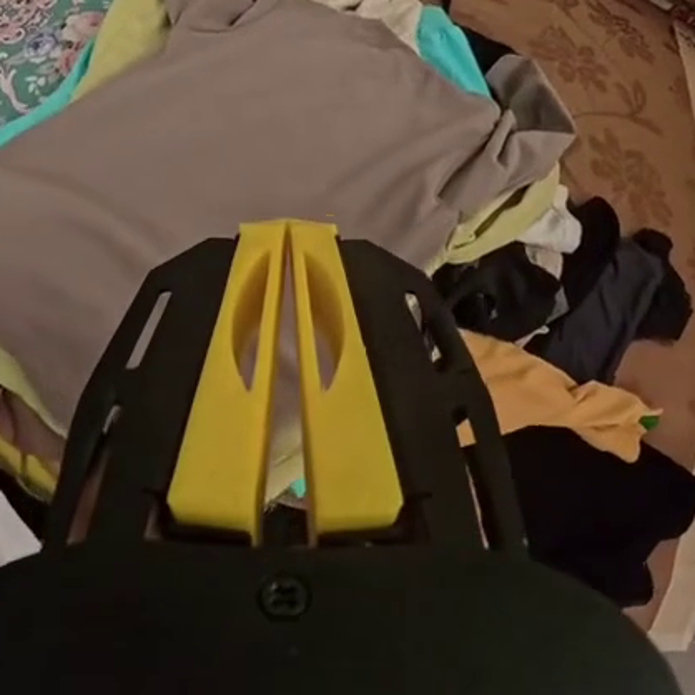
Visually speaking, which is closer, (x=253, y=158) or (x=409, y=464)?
(x=409, y=464)

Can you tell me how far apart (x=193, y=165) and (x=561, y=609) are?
472 millimetres

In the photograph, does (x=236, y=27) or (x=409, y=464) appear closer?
(x=409, y=464)

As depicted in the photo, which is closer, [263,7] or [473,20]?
[263,7]

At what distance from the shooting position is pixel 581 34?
2.669ft

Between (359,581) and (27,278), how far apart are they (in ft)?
1.467

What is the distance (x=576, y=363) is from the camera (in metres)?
0.618

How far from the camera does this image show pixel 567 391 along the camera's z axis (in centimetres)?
55.9

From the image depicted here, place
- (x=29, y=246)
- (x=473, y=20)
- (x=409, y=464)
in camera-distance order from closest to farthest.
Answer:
(x=409, y=464), (x=29, y=246), (x=473, y=20)

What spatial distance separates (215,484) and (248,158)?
17.51 inches

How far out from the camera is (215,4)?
1.583ft

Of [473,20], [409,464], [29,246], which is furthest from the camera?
[473,20]

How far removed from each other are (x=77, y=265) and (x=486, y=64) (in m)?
0.638

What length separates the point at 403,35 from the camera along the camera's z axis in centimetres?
57.5

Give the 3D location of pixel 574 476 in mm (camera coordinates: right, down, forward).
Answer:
(283, 170, 559)

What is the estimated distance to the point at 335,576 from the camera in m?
0.056

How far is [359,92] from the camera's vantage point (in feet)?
1.640

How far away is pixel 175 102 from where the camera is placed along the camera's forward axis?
438 millimetres

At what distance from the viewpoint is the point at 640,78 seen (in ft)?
2.724

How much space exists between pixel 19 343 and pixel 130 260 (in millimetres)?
143

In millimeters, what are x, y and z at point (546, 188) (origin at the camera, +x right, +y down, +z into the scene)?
(263, -192, 560)

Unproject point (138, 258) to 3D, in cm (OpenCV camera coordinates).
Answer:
(-19.2, -7.7, 39.9)

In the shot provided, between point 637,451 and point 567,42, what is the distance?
793 mm
